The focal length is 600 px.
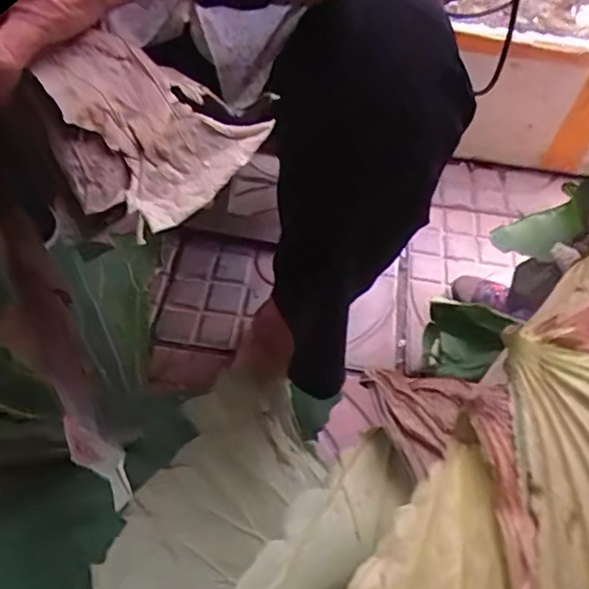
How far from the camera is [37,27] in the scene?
0.814 ft

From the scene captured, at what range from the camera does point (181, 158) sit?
10.89 inches

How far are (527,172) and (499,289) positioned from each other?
263 mm

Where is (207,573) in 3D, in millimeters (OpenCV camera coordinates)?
(-77, 245, 524)

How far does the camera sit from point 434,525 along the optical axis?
0.922ft

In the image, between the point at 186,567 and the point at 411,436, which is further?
the point at 186,567

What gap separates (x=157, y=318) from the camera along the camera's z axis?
72.6 cm

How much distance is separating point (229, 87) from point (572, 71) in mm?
522

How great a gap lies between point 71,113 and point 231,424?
0.386 meters

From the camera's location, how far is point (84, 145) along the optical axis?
27.2cm

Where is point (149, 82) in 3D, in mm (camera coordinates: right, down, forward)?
(-70, -102, 288)

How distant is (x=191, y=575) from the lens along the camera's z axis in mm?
520

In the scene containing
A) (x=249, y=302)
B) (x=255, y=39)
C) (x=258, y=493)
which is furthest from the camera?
(x=249, y=302)

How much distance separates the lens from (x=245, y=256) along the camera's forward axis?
78.5cm

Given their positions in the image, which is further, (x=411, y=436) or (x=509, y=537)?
(x=411, y=436)

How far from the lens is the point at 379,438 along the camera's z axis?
353 millimetres

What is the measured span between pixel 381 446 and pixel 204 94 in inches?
8.83

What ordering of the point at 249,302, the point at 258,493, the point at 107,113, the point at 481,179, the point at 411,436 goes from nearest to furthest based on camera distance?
the point at 107,113 → the point at 411,436 → the point at 258,493 → the point at 249,302 → the point at 481,179

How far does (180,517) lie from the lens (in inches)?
21.71

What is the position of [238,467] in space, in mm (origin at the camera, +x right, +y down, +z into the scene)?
(-55, 168, 579)

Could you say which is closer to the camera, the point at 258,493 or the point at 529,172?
the point at 258,493

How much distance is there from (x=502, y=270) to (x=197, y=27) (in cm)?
51.9
